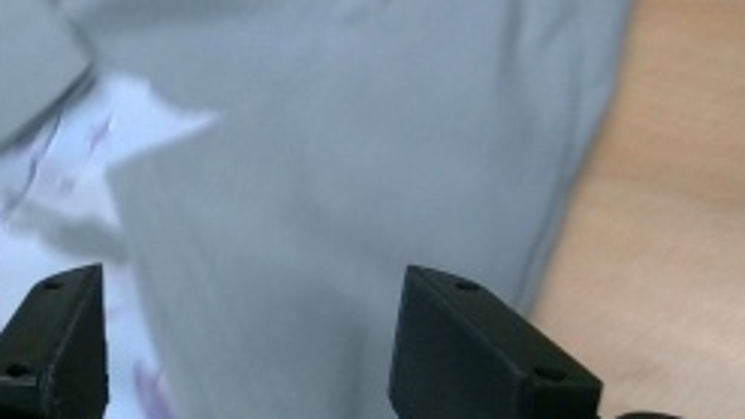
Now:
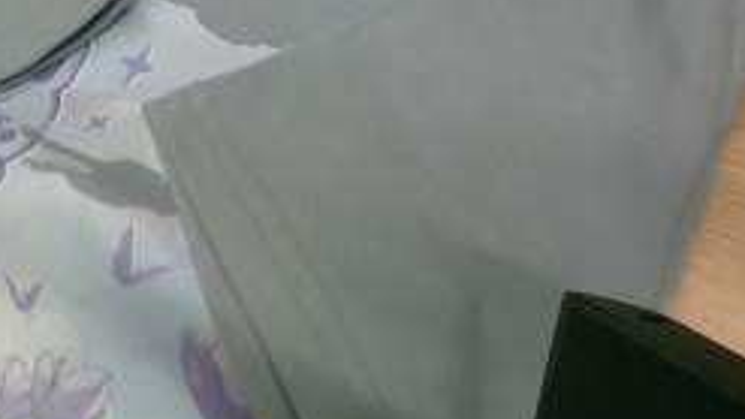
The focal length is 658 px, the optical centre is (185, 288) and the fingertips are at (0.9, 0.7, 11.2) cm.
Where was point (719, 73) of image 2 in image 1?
[566, 134]
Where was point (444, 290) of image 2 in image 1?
[335, 326]
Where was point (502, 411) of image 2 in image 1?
out of view
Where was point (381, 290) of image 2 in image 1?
[285, 326]
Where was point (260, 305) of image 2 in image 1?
[193, 341]
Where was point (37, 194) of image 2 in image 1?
[18, 247]
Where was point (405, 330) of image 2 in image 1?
[303, 358]
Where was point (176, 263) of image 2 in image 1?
[127, 305]
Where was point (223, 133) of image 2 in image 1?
[167, 194]
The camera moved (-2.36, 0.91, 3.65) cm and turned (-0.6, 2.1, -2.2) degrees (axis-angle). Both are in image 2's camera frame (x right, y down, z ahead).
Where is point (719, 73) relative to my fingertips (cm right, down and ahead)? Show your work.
In image 1: (566, 134)
Lens distortion: small
With the camera's turn undone = (566, 134) rotated by (0.6, -2.1, 2.2) degrees = (541, 144)
Disparity in x = 541 - 719 = -178 px
Pixels from centre = 541 - 185 = 356 px
Depth = (focal length * move right - pixels from centre * move ahead) / disparity = (658 * (-2.36) - 356 * 3.65) / (-178) = (-1552.88 - 1299.4) / (-178) = -2852.28 / (-178) = 16.0 cm
Right of the camera = (x - centre x) * depth / focal length = (719 - 185) * 16.0 / 658 = 13.0 cm
Down from the camera = (y - centre y) * depth / focal length = (73 - 288) * 16.0 / 658 = -5.2 cm
Offset = (right, down, depth) - fingertips = (13.0, -5.2, 16.0) - (0.9, 0.7, 11.2) = (12.1, -5.9, 4.8) cm
Is that point where the fingertips would close? no
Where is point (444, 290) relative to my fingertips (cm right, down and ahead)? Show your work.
In image 1: (335, 326)
Lens distortion: small
With the camera's turn undone = (335, 326) rotated by (0.6, -2.1, 2.2) degrees = (308, 324)
Disparity in x = 308 - 444 = -136 px
Pixels from centre = 308 - 185 = 123 px
Depth = (focal length * move right - pixels from centre * move ahead) / disparity = (658 * (-2.36) - 123 * 3.65) / (-136) = (-1552.88 - 448.95) / (-136) = -2001.83 / (-136) = 14.7 cm
Right of the camera = (x - centre x) * depth / focal length = (444 - 185) * 14.7 / 658 = 5.8 cm
Down from the camera = (y - centre y) * depth / focal length = (290 - 288) * 14.7 / 658 = 0.0 cm
Offset = (right, down, depth) - fingertips = (5.8, 0.0, 14.7) - (0.9, 0.7, 11.2) = (4.9, -0.7, 3.5) cm
Is that point where the fingertips would close? no
